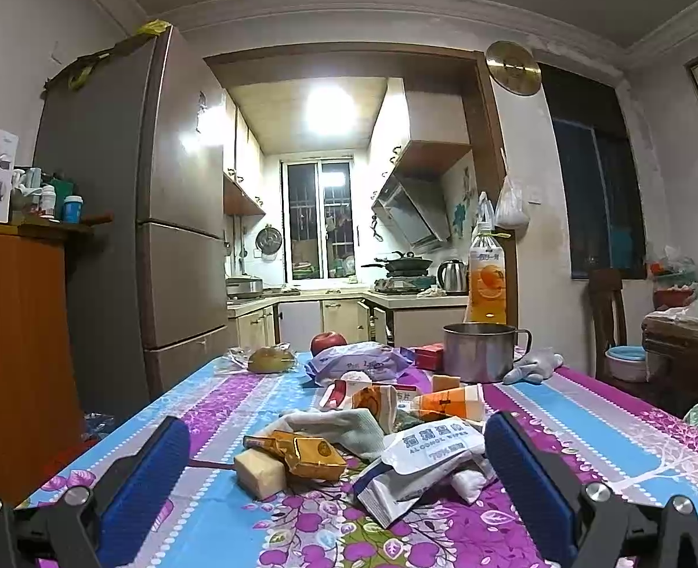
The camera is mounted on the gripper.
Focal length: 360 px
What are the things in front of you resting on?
They are on a table covered with a colourful blue, purple and white floral tablecloth.
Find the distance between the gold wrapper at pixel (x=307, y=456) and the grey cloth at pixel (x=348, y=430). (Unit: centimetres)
Around 8.9cm.
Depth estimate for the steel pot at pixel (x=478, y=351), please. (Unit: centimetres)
Around 55.7cm.
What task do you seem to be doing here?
Possibly picking up or sorting cluttered items.
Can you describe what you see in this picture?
Your open gripper faces a pile of packets, cloth and small blocks, with a metal mug, an apple and a bottle with an orange label further back, and a kitchen and a tall fridge behind.
